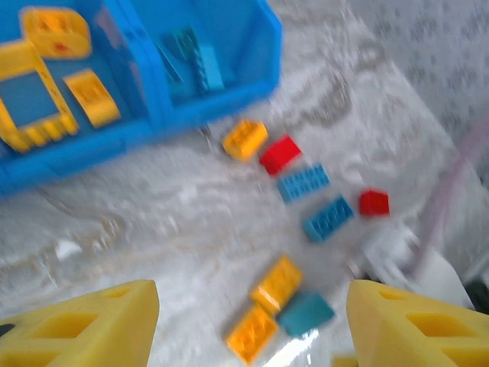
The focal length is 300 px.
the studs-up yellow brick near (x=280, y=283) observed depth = 13 inches
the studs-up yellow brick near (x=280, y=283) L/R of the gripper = right
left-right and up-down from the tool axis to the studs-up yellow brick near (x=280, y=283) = 1 inch right and 7 inches down
